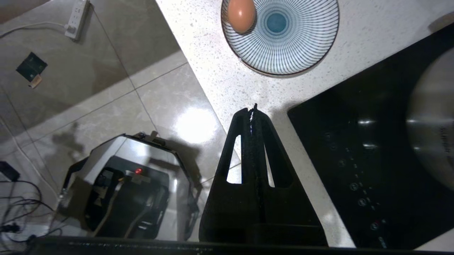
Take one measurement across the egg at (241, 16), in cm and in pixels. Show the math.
True size ≈ 4.0 cm
Edges: (227, 16), (254, 16)
Apparent size = 254 − 227 = 27 px
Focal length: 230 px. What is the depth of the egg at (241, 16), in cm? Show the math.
Depth = focal length × true size / apparent size = 230 × 4.0 / 27 = 34.1 cm
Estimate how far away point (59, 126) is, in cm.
117.7
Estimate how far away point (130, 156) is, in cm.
91.9
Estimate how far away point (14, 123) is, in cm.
116.8
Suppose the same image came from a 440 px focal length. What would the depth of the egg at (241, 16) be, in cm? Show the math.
Depth = focal length × true size / apparent size = 440 × 4.0 / 27 = 65.2 cm
